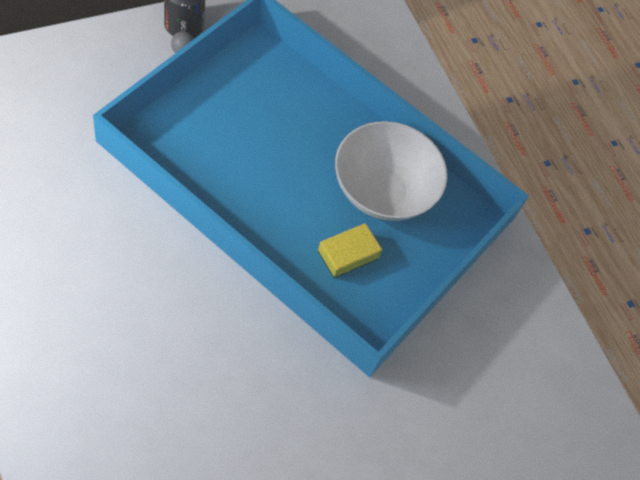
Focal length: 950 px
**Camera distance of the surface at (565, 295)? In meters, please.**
approximately 1.58 m

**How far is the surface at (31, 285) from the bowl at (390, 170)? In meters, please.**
approximately 0.62 m

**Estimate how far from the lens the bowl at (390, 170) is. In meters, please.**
approximately 1.64 m

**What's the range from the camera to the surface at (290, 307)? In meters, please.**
approximately 1.49 m

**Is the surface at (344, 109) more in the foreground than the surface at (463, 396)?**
nope

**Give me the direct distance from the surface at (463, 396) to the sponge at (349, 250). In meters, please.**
approximately 0.29 m

